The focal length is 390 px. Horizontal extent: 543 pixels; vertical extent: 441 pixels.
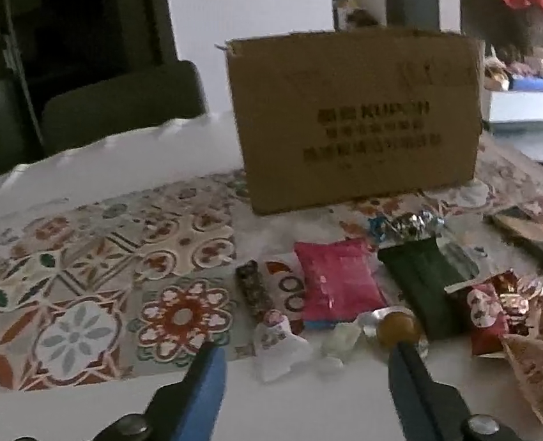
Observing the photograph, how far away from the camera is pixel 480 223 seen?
0.315 meters

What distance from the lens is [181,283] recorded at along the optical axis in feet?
1.000

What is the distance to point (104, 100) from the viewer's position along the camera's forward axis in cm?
75.0

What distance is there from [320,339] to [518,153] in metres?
0.380

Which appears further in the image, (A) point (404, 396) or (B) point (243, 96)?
(B) point (243, 96)

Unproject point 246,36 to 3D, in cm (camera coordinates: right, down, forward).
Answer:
(-10.5, -68.9, 135.9)

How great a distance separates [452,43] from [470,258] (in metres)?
0.187

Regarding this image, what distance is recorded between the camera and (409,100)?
319 mm

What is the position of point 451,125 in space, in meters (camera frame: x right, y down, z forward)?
(0.166, -0.092, 0.334)

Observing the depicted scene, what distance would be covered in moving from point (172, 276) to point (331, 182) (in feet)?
0.540

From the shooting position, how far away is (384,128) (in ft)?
1.089

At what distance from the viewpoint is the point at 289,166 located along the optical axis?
0.345m

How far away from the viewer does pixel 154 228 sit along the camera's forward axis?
1.274 feet

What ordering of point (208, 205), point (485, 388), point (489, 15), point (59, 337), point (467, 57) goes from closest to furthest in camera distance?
point (485, 388) < point (59, 337) < point (467, 57) < point (208, 205) < point (489, 15)

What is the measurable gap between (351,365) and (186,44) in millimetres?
1393

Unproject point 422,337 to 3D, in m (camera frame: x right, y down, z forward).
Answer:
(0.091, 0.070, 0.217)

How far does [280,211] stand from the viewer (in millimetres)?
371

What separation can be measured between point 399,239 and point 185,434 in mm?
266

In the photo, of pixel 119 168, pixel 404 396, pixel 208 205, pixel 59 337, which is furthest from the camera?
pixel 119 168

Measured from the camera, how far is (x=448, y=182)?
1.215 feet

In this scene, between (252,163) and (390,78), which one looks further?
(252,163)

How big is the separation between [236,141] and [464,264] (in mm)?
387

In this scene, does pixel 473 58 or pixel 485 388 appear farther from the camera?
pixel 473 58
